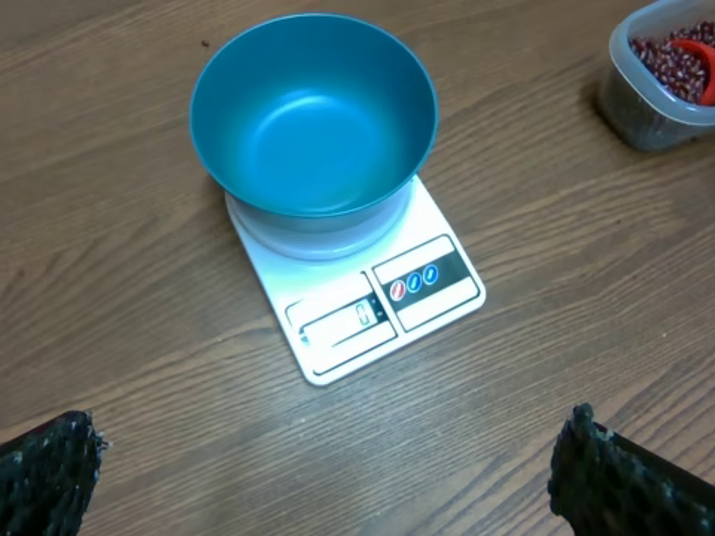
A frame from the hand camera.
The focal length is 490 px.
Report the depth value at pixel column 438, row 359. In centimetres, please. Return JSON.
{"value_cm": 36.9}
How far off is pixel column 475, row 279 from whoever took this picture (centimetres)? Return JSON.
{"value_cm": 37.7}
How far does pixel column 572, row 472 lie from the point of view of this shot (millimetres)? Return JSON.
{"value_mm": 95}
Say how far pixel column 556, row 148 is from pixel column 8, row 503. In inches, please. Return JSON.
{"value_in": 18.4}
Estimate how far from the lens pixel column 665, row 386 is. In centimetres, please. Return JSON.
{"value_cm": 37.1}
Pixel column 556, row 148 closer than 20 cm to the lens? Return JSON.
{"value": false}
